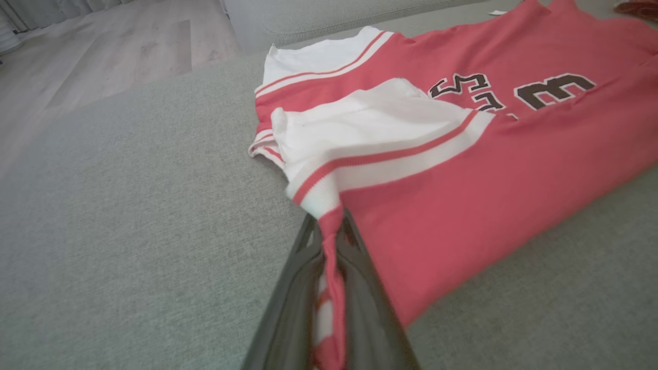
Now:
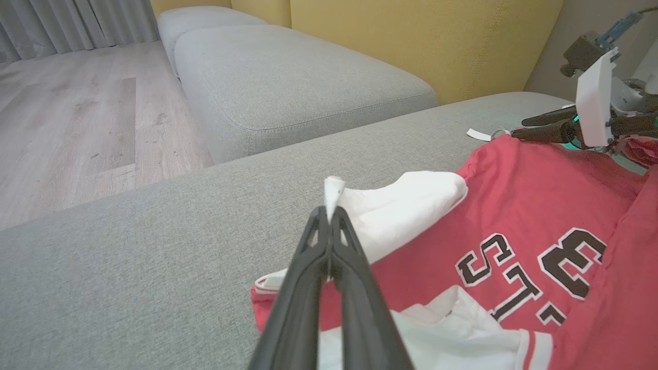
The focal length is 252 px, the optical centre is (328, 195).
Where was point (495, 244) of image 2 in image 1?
[474, 80]
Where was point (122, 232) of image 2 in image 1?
[176, 85]
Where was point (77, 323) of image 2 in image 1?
[147, 125]
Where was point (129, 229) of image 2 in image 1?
[181, 84]
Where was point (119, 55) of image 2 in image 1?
[174, 0]
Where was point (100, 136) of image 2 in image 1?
[163, 72]
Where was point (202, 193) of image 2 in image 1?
[235, 63]
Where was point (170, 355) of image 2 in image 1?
[204, 134]
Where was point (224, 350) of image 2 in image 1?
[239, 131]
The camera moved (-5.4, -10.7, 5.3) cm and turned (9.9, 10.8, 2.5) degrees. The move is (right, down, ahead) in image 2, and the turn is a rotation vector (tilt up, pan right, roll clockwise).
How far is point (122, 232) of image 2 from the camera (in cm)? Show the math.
Match in image 1: (176, 85)
Lens distortion: small
Corrected for the turn = (176, 85) rotated by (-9.9, -10.8, -2.5) degrees = (110, 130)
Disparity in y = 130 − 232 = -102 px
Pixels from centre = 130 − 195 = -65 px
Depth = (focal length × move down − pixels from centre × move ahead) / disparity = (252 × (-10.7) − (-65) × 5.3) / (-102) = (-2696.4 − (-344.5)) / (-102) = -2351.9 / (-102) = 23.1 cm
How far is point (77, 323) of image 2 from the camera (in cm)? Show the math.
Match in image 1: (147, 125)
Lens distortion: too large to triangulate
Estimated depth ≈ 15.8 cm
